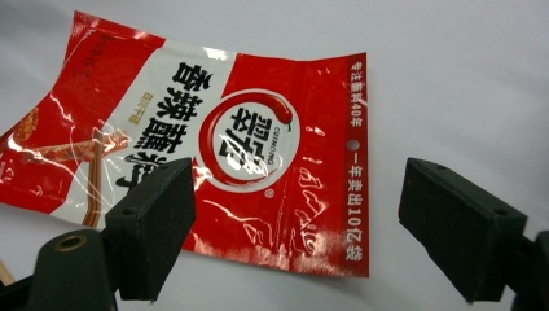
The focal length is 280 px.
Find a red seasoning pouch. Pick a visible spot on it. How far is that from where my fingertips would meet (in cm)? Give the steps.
Where the fingertips would meet: pixel (295, 176), depth ~ 11.2 cm
Red seasoning pouch: pixel (154, 100), depth ~ 18.6 cm
Ahead = object depth - fingertip depth = 18.6 - 11.2 = 7.4 cm
Right of the fingertips ~ -8.8 cm
Down from the fingertips ~ -4.5 cm
Total distance = sqrt(ahead**2 + right**2 + down**2) = sqrt(7.4**2 + (-8.8)**2 + (-4.5)**2) = 12.3 cm
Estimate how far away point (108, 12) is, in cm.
25.7
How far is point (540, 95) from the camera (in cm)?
21.3
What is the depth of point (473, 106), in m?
0.205
